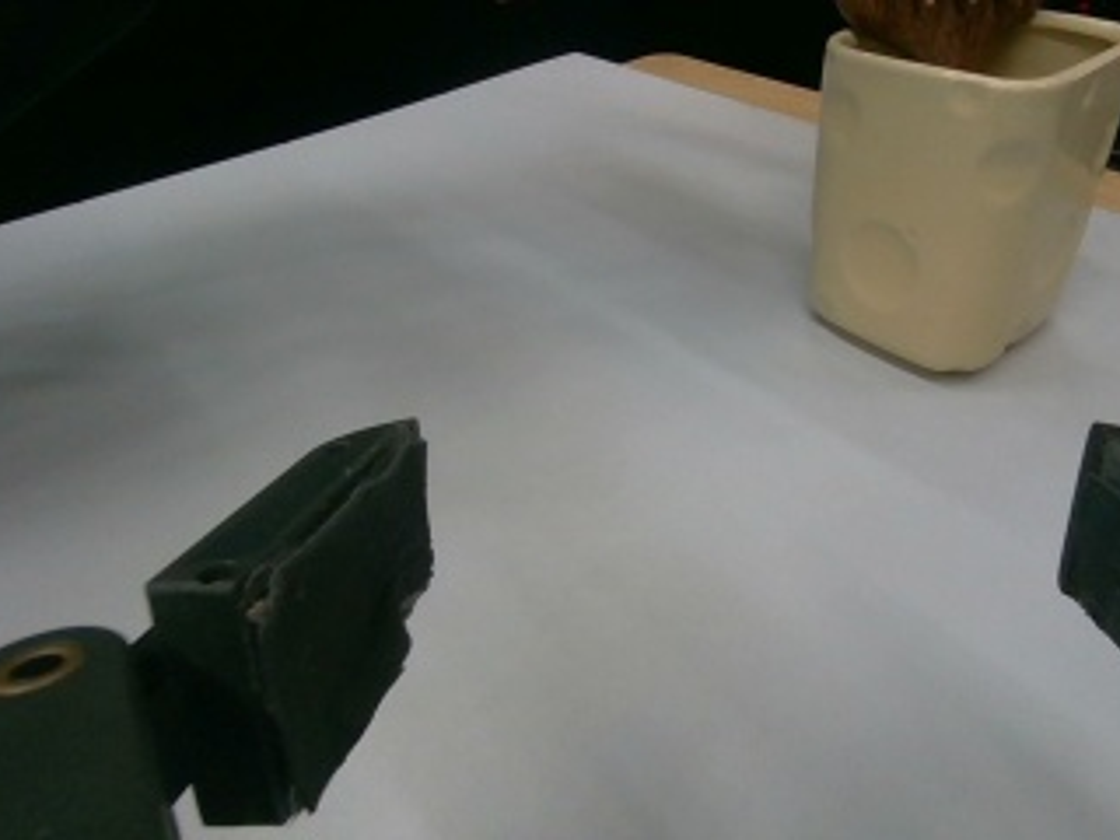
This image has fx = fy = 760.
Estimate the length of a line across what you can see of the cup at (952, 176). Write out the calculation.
Real span ≈ 9.6 cm
Opposite edges: (818, 140), (1085, 213)
Span in the image = √((1085 − 818)² + (213 − 140)²) = 277 px
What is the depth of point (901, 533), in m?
0.232
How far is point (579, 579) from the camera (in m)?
0.226
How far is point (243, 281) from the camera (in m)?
0.371
